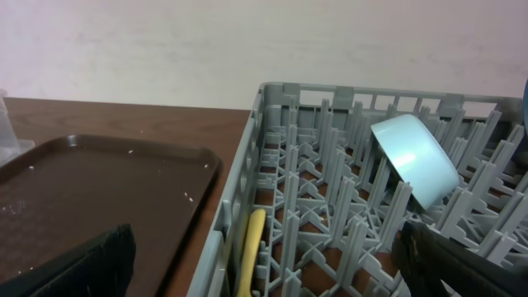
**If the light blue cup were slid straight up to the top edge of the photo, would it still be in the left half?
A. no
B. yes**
A. no

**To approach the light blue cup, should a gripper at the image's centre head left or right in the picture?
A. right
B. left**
A. right

